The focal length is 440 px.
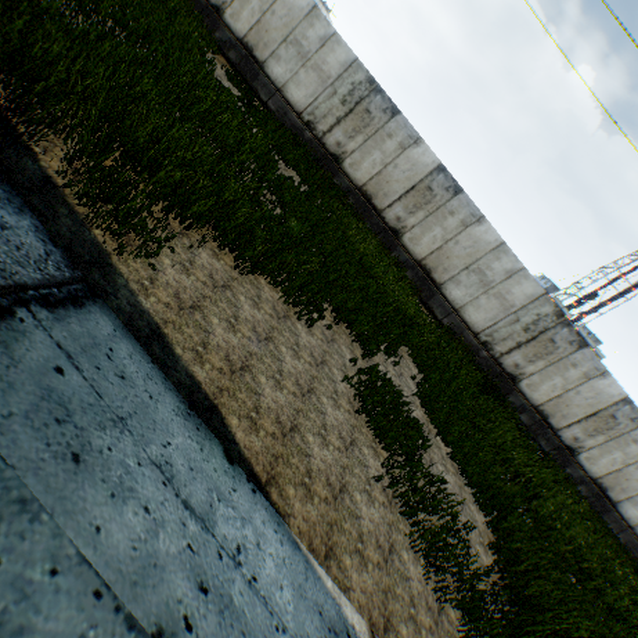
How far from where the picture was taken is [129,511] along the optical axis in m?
2.82

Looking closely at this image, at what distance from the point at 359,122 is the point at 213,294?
1270 cm

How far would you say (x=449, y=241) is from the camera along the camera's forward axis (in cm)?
1709

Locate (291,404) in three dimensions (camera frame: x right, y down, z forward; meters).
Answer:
(-0.39, 1.13, 6.10)

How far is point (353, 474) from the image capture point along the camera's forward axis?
21.0ft

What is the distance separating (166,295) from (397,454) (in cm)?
482

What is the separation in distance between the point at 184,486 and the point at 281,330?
3.79m

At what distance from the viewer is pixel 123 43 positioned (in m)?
8.29

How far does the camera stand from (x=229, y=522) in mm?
3788

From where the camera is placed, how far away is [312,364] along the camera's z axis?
7293 millimetres

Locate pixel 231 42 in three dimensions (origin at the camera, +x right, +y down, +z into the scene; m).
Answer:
(-3.37, -10.75, 15.98)

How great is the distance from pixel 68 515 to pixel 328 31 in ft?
57.2

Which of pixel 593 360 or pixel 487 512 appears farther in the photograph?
pixel 593 360

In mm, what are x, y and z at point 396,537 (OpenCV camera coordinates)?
(1007, 2896, 6393)

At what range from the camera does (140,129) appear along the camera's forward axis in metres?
6.29

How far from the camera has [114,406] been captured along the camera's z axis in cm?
336

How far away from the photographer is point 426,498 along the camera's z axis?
7.55 metres

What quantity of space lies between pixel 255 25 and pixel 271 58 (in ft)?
4.47

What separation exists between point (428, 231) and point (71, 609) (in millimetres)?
16564

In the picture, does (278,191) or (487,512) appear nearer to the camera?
(487,512)

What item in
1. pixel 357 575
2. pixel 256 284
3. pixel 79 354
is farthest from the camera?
pixel 256 284

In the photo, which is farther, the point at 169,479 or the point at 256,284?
the point at 256,284

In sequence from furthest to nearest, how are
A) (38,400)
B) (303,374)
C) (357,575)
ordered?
(303,374) > (357,575) > (38,400)
